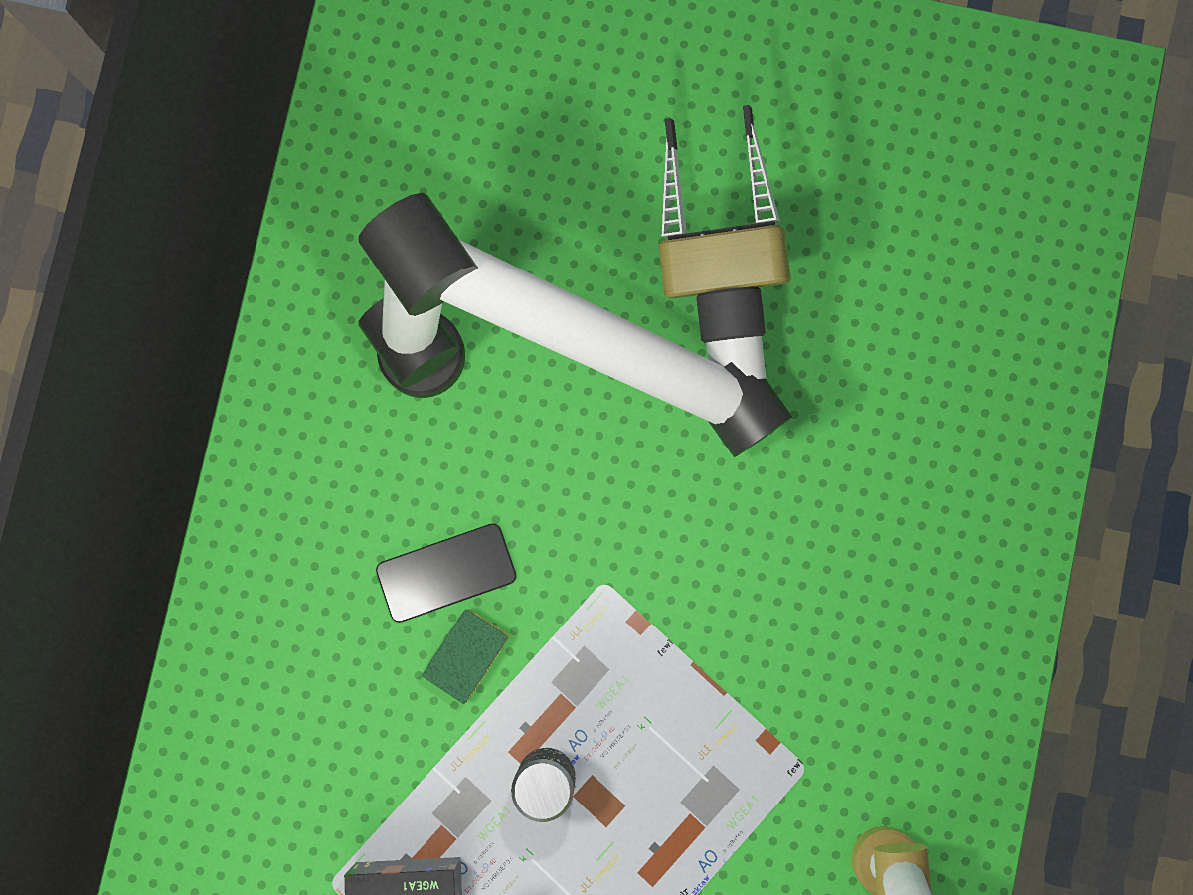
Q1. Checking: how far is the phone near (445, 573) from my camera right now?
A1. 1.66 m.

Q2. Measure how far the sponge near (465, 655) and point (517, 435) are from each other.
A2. 0.26 m.

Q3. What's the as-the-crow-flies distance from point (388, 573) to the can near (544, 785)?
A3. 0.31 m.

